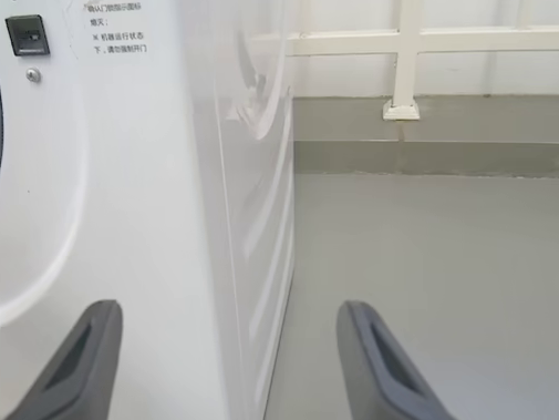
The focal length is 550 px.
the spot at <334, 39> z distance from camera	44 in
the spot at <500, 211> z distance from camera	38 in
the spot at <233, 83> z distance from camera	14 in
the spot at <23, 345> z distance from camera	16 in
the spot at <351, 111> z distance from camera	48 in
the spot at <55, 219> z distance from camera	14 in
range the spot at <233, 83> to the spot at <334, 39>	31 in
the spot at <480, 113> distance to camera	46 in
